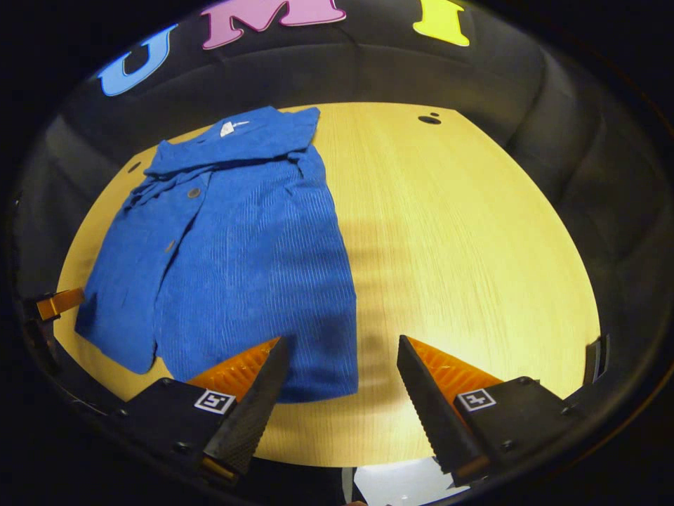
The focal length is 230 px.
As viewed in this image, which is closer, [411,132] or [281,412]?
[281,412]

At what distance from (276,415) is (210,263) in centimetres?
18.5

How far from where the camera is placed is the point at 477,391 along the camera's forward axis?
63mm

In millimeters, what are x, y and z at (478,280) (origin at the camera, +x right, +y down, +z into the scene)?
(145, 31, 196)

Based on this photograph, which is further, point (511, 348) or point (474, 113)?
point (474, 113)

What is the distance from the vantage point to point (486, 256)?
0.691 feet

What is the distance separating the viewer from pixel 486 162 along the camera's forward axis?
31.5 cm

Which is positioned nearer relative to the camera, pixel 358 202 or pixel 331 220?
pixel 331 220

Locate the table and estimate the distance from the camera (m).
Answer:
(464, 253), 0.215 m

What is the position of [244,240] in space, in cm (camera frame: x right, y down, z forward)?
(-10.0, -1.6, 22.9)

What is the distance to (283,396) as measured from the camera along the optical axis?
143 mm

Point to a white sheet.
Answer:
(401,481)

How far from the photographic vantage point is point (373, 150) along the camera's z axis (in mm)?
328

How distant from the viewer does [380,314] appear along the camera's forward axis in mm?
187

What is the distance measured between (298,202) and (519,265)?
0.28 m

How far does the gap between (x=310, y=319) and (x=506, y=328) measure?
0.19 m

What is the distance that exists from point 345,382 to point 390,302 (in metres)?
0.09

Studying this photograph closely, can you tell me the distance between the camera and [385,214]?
0.25 m

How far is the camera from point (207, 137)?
1.388 feet
